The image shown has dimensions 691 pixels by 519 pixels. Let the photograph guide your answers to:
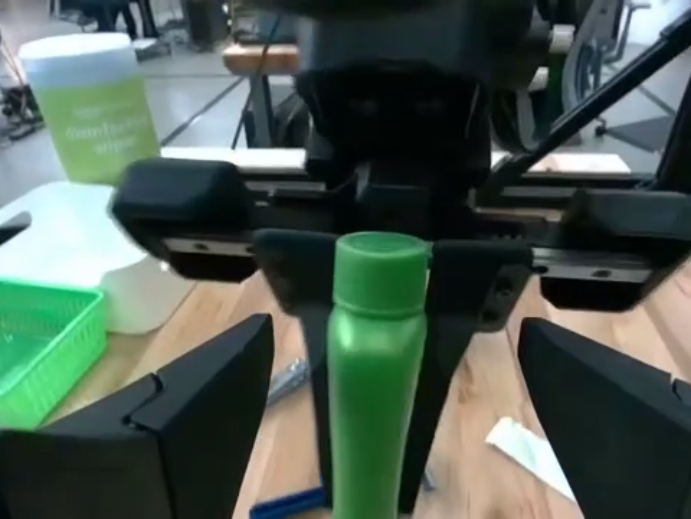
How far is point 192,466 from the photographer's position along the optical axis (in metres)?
0.066

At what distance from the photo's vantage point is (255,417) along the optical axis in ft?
0.307

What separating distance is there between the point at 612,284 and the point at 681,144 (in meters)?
0.499

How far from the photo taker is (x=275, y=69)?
61.25 inches

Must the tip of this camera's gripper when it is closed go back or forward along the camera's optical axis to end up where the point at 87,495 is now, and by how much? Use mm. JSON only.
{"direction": "back", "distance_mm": 64}

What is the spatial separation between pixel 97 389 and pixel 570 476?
0.384 meters

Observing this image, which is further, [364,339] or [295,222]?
[295,222]

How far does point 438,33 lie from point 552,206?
0.538 metres

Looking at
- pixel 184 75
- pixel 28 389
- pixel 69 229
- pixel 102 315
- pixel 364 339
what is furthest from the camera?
pixel 184 75

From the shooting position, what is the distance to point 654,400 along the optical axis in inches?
2.58

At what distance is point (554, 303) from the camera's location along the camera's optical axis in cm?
18.0

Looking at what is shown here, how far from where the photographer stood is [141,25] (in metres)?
4.543

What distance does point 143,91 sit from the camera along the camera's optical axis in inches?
20.21

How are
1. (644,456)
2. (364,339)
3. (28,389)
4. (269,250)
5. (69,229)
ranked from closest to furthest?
(644,456) < (364,339) < (269,250) < (28,389) < (69,229)

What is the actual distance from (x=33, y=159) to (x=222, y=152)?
119.75 inches

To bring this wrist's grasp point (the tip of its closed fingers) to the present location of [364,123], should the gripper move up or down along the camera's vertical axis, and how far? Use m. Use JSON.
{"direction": "up", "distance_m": 0.061}

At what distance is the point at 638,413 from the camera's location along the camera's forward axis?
0.067 metres

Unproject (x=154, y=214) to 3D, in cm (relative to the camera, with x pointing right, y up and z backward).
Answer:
(-6.0, 1.4, -14.8)

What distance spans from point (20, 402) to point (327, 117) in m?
0.319

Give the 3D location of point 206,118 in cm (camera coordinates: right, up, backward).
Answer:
(-102.9, 104.0, -348.5)

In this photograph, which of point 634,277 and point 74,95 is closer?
point 634,277

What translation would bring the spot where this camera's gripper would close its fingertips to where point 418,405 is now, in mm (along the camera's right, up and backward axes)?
(7, -21, -20)

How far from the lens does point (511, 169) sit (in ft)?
2.089

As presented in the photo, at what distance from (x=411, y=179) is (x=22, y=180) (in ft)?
11.182

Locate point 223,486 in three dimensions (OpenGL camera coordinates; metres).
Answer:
(-0.020, -0.038, -0.078)

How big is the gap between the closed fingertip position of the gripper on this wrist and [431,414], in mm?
32

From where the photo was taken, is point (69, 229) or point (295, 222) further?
point (69, 229)
